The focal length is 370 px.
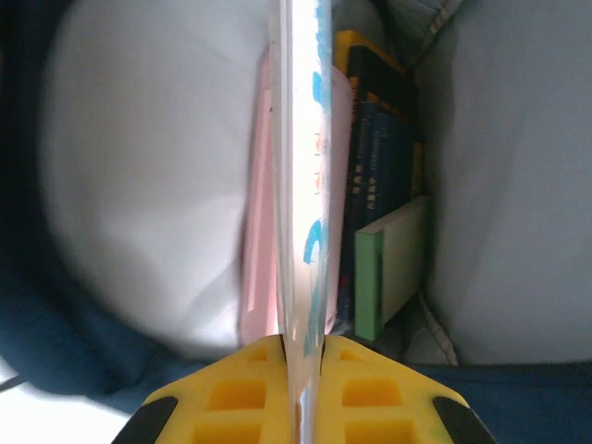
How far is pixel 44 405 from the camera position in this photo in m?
0.165

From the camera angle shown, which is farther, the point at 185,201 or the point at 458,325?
the point at 458,325

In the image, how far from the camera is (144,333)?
0.193 m

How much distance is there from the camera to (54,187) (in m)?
0.165

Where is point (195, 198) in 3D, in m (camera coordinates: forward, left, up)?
(0.213, 0.057, 0.015)

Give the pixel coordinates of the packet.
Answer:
(301, 185)

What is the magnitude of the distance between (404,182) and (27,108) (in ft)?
0.953

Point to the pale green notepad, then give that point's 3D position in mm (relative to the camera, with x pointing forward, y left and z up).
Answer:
(394, 268), at (312, -86, -38)

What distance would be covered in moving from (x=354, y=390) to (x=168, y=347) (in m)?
0.159

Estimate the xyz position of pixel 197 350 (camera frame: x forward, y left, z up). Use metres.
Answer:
(0.217, 0.058, -0.075)

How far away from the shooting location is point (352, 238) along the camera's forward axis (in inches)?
11.66

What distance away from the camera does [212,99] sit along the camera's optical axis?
0.696 ft

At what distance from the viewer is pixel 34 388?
0.161 metres

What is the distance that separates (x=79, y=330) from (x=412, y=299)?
0.990 ft

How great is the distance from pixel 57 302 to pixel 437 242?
0.999 feet

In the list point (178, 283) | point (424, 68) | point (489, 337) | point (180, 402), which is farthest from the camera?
point (424, 68)

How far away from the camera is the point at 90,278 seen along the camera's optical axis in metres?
0.175

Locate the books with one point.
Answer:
[374, 166]

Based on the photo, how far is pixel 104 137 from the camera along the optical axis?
0.177m

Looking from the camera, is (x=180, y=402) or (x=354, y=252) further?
(x=354, y=252)
